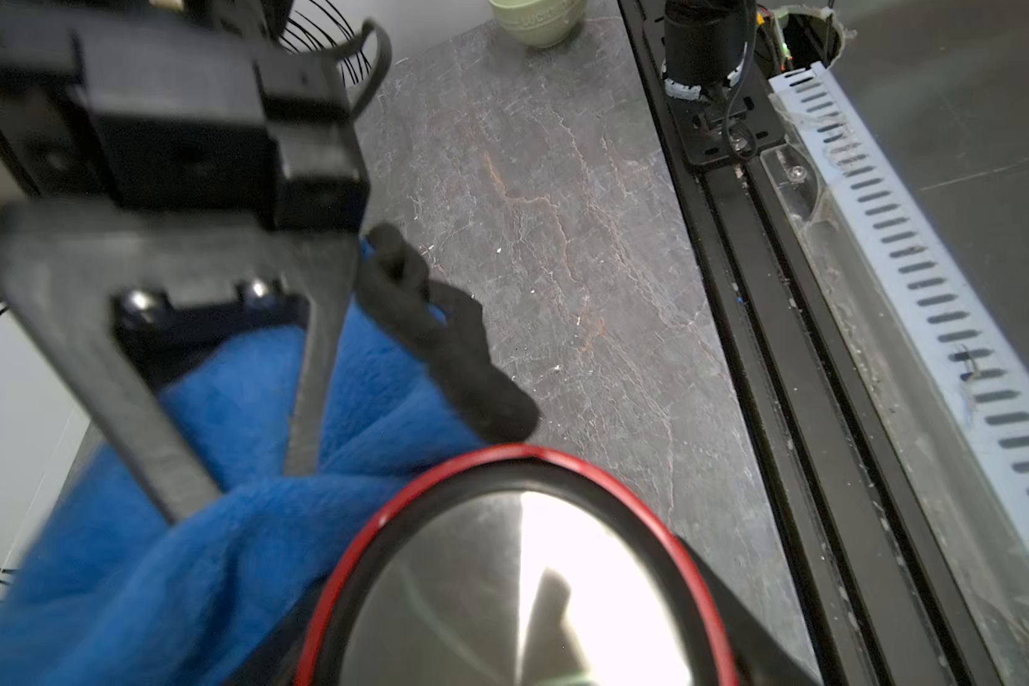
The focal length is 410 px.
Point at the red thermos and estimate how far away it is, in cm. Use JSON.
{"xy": [520, 587], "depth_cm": 6.6}
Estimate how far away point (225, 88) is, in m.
0.081
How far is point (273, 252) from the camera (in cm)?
10.0
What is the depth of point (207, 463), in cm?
9.1
